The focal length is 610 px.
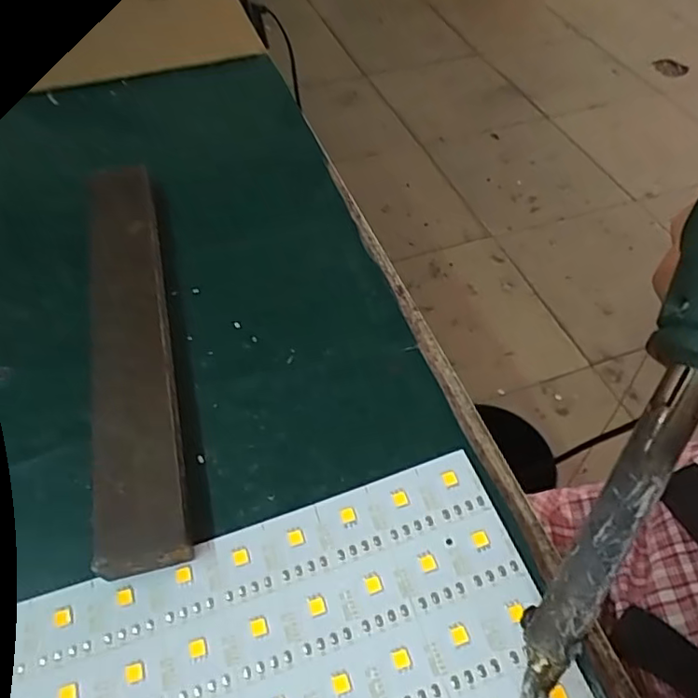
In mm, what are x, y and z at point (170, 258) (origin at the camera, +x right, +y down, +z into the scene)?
(-84, -42, 285)

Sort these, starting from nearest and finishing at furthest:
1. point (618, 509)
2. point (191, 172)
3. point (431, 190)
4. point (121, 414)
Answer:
1. point (618, 509)
2. point (121, 414)
3. point (191, 172)
4. point (431, 190)

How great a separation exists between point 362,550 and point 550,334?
1205mm

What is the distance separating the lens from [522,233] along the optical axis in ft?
5.085

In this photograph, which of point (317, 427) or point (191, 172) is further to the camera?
point (191, 172)

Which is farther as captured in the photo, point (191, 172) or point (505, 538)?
point (191, 172)

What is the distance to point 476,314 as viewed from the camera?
1.352 metres

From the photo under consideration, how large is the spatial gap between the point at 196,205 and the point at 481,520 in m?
0.212

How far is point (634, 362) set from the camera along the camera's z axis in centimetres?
126.9

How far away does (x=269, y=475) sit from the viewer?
224 millimetres

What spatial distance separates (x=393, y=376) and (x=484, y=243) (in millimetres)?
1316

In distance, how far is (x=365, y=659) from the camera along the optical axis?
0.185 m

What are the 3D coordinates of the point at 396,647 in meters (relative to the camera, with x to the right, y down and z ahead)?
(0.015, 0.092, 0.186)

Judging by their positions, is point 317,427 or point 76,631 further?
point 317,427

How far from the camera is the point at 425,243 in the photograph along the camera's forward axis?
1462 millimetres

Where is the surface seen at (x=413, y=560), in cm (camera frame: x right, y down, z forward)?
(2.2, 7.0, 20.1)

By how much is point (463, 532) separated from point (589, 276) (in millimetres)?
1385

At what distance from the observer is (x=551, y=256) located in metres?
1.516

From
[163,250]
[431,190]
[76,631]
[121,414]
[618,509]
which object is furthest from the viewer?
[431,190]

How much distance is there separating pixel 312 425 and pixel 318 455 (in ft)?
0.045

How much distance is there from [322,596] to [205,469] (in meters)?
0.064

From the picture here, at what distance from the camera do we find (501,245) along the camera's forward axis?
4.950 feet

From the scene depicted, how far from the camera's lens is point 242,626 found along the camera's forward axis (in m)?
0.192
